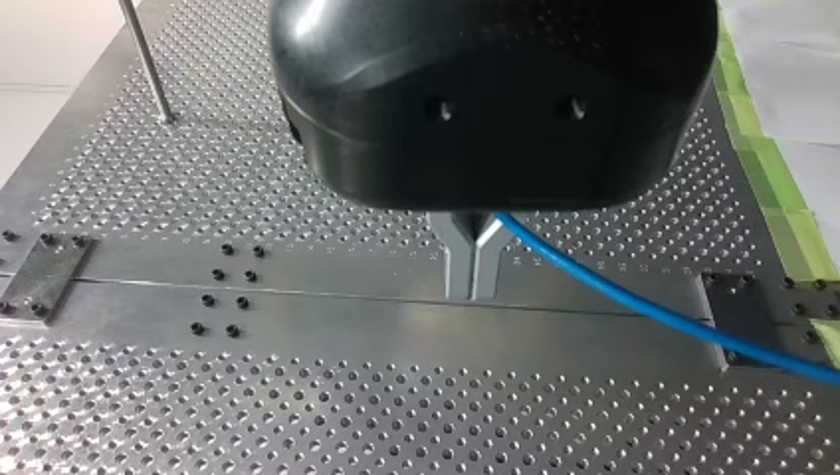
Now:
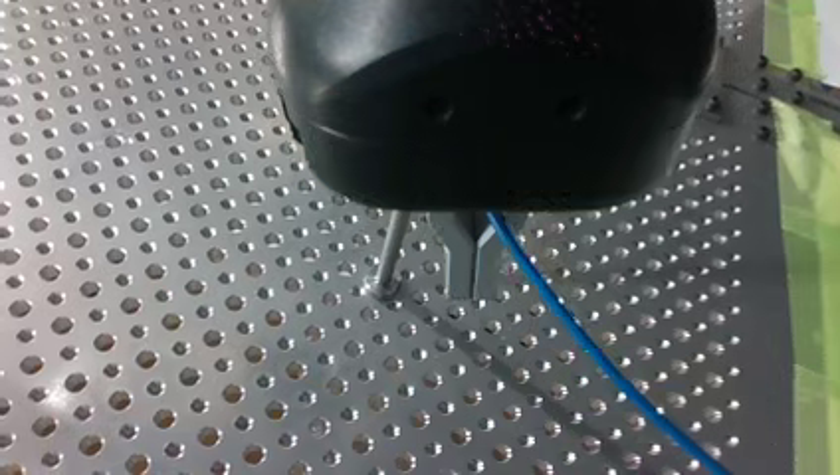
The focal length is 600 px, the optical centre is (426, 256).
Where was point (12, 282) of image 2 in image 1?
out of view
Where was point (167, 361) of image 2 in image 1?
out of view
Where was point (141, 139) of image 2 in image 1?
out of view
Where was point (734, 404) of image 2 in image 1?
out of view
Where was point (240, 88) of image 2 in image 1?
out of view
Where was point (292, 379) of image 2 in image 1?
out of view
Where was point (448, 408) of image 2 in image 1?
out of view
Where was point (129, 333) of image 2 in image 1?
out of view
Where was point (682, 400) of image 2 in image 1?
out of view
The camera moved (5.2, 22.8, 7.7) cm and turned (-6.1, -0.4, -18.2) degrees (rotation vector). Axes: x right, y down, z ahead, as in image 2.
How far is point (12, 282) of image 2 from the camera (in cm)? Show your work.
Match in image 1: out of view, so can't triangulate
Estimated depth: about 27.2 cm
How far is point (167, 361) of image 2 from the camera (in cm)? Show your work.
Match in image 1: out of view, so can't triangulate
Estimated depth: about 26.5 cm
